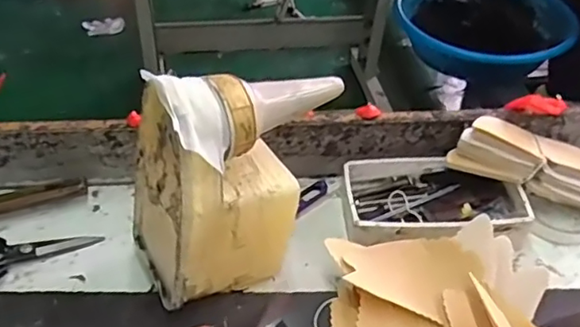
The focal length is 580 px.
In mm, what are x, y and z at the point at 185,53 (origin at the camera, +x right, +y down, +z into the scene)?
(-376, -394, 2073)

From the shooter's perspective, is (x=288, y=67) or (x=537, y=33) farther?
(x=288, y=67)

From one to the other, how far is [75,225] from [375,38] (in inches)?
63.00

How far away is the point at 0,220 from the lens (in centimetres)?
63.4

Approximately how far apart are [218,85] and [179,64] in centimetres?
170.2

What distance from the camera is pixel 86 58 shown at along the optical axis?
2.25 metres

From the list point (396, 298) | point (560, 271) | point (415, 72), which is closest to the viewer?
point (396, 298)

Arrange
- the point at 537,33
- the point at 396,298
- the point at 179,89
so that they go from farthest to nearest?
the point at 537,33 > the point at 396,298 > the point at 179,89

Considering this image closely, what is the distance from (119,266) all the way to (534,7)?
5.751 feet

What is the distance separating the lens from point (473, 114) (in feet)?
2.15

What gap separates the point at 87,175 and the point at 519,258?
48.9 centimetres

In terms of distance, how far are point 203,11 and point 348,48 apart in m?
0.82

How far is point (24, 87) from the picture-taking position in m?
2.06

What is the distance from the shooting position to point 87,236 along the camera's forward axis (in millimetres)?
614

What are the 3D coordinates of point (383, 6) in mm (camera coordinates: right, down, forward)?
(329, -552, 2035)

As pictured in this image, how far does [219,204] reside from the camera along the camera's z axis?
1.564 feet

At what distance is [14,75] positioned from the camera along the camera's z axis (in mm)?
2139

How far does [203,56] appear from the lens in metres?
2.10

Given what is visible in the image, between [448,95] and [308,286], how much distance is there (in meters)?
1.81

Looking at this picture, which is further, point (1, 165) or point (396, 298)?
point (1, 165)

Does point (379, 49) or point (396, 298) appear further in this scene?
point (379, 49)

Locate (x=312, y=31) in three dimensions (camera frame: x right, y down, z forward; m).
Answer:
(0.082, -0.478, 2.092)

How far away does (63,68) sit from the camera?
218.5 centimetres
